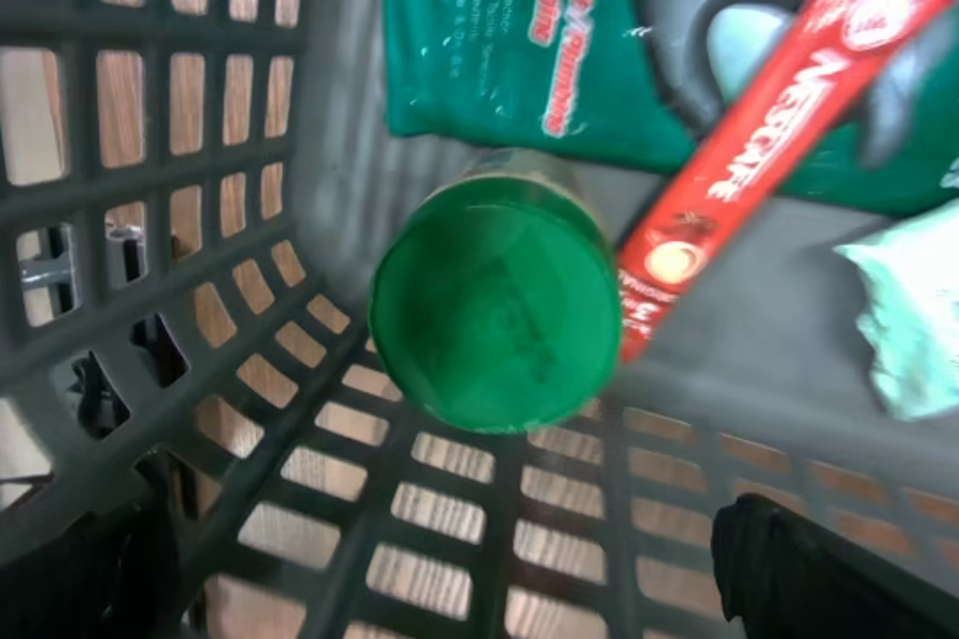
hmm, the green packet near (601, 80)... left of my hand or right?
Right.
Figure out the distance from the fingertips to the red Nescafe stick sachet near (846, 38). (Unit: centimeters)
16.3 cm.
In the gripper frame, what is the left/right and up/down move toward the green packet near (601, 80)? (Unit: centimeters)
4.6 cm to the right; 6.1 cm up.
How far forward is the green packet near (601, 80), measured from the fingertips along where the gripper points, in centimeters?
12.0 cm.
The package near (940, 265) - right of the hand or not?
Yes.
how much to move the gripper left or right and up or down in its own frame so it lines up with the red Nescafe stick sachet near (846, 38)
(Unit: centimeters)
10.6 cm to the right; 7.3 cm up.
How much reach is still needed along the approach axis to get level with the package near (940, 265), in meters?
0.092 m.
